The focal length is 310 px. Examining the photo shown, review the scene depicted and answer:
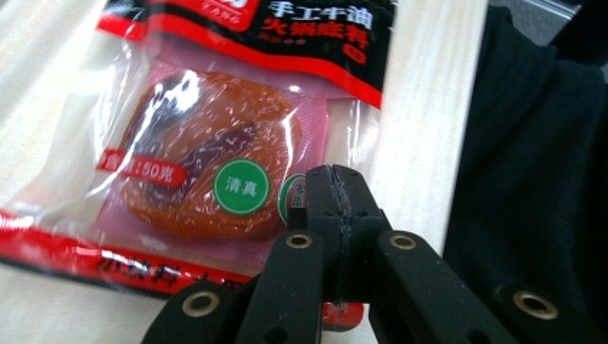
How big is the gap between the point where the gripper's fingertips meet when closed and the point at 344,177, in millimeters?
18

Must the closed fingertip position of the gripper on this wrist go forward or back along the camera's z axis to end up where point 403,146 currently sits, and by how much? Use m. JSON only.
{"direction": "forward", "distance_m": 0.022}

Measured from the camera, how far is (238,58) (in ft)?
0.424

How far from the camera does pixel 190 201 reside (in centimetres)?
11.3

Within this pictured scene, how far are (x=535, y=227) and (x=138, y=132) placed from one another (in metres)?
0.222

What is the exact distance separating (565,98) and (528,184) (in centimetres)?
7.6

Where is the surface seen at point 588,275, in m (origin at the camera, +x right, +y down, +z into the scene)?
(0.166, 0.060, 0.180)

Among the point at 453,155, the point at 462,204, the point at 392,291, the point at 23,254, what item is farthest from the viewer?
the point at 462,204

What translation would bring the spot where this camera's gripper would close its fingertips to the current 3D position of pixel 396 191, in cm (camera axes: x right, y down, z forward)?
(2.9, 0.0, 1.6)

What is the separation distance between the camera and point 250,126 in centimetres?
10.7

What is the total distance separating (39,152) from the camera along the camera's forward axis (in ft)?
0.380

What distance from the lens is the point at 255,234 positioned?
101 millimetres

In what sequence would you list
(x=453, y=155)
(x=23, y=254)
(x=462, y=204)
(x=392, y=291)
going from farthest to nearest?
(x=462, y=204) > (x=453, y=155) > (x=23, y=254) > (x=392, y=291)

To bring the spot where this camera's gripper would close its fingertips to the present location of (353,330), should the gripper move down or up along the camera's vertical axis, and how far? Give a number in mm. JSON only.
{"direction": "down", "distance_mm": 40}

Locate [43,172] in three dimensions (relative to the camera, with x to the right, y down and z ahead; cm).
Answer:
(-9.6, 0.0, 11.4)

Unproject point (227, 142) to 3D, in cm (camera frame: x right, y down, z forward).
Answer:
(-2.7, -1.0, 10.9)

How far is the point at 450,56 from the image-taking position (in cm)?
15.3

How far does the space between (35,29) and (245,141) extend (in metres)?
0.108

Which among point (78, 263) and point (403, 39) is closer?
point (78, 263)

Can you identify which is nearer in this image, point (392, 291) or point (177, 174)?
point (392, 291)

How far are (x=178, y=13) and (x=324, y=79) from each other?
6.5 centimetres

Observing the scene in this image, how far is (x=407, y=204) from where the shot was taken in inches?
5.04

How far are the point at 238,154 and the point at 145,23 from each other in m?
0.076

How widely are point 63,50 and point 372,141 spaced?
5.31 inches

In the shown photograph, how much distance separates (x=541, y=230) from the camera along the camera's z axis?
18.7cm

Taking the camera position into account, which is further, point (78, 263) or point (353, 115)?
point (353, 115)

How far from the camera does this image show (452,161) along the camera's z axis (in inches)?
5.37
